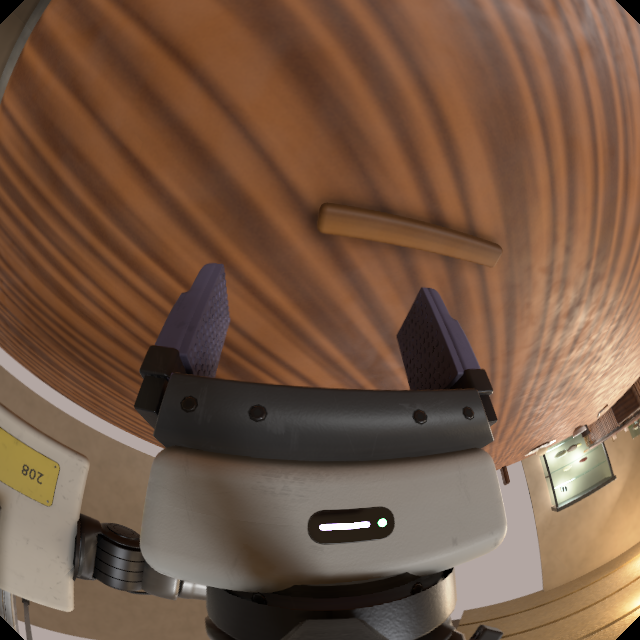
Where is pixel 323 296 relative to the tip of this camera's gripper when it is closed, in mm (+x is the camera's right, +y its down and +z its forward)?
(2, -12, 100)

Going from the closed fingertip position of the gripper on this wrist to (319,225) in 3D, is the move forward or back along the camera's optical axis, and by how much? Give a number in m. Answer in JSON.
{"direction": "forward", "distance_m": 0.039}

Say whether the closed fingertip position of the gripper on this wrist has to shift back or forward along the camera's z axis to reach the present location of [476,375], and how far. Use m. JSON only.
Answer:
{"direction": "back", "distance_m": 0.046}

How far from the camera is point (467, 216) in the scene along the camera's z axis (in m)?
0.173

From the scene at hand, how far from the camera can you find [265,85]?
109 millimetres

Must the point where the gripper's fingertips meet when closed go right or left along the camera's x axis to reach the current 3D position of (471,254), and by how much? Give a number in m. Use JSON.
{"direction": "right", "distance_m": 0.122}

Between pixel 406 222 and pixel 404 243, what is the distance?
16 millimetres

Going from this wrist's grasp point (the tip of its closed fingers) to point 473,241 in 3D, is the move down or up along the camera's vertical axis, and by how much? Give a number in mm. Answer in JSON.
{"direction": "up", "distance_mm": 53}

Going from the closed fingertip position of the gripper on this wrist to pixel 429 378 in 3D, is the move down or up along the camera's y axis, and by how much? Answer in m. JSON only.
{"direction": "down", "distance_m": 0.034}

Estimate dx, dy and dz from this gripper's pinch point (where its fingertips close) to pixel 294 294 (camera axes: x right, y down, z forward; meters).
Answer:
(-0.023, -0.014, 0.097)

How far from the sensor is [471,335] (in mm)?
277

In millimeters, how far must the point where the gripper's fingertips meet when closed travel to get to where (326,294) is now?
100

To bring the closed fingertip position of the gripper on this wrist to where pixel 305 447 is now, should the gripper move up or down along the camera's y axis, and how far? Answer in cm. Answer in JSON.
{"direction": "down", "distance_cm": 3.8}

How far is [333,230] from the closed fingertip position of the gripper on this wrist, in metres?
0.067

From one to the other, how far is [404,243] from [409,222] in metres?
0.017

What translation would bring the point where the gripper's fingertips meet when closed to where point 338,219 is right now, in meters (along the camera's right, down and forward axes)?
(0.012, -0.058, 0.034)

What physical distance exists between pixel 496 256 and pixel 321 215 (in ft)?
0.494

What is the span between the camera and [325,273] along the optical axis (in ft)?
0.699

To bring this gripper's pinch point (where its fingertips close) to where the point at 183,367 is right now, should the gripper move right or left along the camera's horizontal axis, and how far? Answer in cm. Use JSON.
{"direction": "left", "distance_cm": 4.7}

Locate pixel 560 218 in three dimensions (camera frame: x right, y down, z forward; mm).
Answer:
(228, -96, 161)
